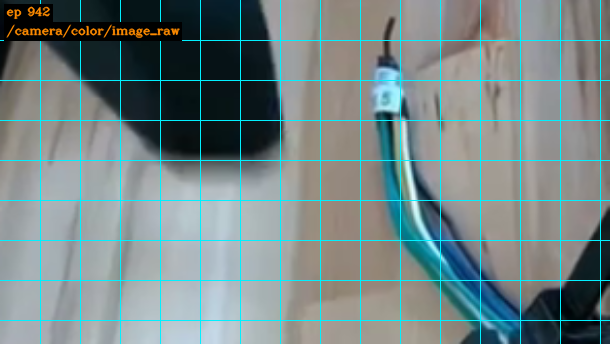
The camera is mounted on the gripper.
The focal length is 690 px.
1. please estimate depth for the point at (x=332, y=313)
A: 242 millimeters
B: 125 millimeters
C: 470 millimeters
A
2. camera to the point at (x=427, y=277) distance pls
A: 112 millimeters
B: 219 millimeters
B
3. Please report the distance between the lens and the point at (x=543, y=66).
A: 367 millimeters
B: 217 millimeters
B
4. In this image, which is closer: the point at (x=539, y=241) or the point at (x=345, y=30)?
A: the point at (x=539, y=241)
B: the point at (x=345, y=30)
A
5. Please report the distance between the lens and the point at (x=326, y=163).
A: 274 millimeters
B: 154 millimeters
A
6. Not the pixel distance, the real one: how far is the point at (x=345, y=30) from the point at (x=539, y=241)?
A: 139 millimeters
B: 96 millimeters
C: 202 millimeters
A
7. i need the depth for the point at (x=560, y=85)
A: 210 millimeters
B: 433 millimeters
A
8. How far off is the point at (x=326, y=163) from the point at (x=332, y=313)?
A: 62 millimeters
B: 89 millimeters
A
